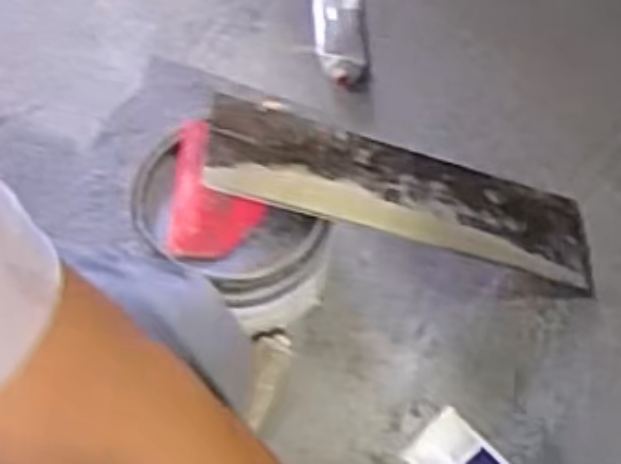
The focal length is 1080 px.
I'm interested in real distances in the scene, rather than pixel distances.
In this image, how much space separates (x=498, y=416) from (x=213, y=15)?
43.1cm

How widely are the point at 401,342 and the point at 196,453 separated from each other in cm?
49.1

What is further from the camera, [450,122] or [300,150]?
[450,122]

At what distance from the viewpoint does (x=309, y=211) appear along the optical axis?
799mm

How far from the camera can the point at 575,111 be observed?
936mm

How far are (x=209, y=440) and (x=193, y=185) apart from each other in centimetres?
41.5

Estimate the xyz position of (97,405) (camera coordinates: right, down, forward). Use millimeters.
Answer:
(-74, 60, 373)

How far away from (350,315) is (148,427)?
1.649 ft

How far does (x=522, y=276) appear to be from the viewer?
0.88 meters

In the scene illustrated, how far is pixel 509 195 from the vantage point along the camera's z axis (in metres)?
0.89

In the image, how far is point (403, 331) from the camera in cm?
86.5

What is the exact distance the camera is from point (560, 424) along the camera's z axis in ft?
2.73

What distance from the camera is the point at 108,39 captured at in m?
0.97

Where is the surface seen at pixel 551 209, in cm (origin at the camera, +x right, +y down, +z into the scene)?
(20.0, -1.8, 89.0)

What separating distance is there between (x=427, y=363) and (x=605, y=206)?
20.8 cm

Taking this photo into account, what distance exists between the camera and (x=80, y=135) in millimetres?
930

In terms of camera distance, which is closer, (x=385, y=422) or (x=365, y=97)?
(x=385, y=422)

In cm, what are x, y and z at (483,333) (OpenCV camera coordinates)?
(14.0, 8.2, 86.3)

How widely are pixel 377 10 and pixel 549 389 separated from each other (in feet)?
1.23

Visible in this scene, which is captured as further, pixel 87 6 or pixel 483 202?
pixel 87 6

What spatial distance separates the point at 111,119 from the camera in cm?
94.1
